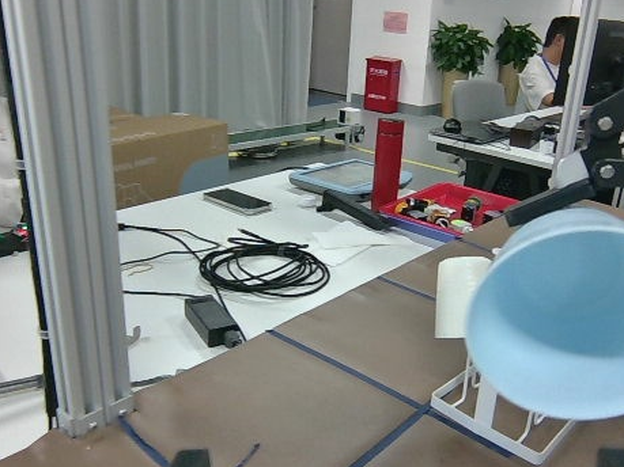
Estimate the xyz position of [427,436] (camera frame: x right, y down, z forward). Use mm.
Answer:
(118, 208, 636)

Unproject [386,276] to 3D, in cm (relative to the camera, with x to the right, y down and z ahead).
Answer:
(11.9, 6.8, 98.9)

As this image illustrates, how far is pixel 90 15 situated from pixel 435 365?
0.528 metres

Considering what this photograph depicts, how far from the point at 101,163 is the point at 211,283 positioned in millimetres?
575

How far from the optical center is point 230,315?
37.21 inches

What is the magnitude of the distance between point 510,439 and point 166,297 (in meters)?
0.610

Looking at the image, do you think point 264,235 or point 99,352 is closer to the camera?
point 99,352

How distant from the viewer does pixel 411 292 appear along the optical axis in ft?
3.086

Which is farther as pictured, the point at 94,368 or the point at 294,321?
the point at 294,321

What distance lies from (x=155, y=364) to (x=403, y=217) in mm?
707

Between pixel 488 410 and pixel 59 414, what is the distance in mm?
421

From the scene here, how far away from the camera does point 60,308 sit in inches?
22.01

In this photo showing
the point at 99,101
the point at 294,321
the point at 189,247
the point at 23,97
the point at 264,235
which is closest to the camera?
the point at 23,97

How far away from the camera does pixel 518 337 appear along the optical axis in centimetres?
31.3

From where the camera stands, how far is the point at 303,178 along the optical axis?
5.343 ft

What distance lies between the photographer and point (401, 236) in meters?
1.356

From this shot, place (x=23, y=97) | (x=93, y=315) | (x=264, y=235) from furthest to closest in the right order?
(x=264, y=235)
(x=93, y=315)
(x=23, y=97)

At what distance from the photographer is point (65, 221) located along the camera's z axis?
53.7 centimetres

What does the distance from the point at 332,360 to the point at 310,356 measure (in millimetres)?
27

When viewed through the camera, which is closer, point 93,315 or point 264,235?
point 93,315

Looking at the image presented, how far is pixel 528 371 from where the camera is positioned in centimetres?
30.3

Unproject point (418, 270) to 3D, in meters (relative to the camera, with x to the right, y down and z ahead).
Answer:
(0.172, 0.061, 1.010)

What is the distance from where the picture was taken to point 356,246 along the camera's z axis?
50.88 inches
